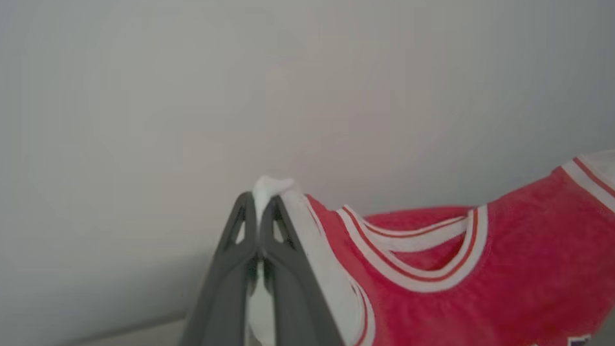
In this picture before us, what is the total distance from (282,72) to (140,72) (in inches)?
4.57

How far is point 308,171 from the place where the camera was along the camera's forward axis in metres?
0.332

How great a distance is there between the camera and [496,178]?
0.427 m

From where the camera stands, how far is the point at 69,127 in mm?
234

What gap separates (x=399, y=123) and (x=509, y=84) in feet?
0.386

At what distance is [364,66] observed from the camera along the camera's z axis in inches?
10.83

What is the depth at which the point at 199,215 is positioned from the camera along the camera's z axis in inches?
13.14

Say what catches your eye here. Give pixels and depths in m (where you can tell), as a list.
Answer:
- plain pale wall (110, 53): 0.216 m
- garment (465, 306)

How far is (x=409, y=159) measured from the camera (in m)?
0.361

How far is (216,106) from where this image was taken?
260 millimetres

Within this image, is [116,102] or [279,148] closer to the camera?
[116,102]

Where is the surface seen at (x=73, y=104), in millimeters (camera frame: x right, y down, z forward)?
(-186, -54, 225)

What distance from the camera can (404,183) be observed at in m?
0.387

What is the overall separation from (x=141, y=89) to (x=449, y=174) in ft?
1.132

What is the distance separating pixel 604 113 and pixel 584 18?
124 millimetres

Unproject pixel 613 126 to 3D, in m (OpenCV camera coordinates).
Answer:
(0.382, -0.059, 0.426)

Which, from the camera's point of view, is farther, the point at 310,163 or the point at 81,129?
the point at 310,163
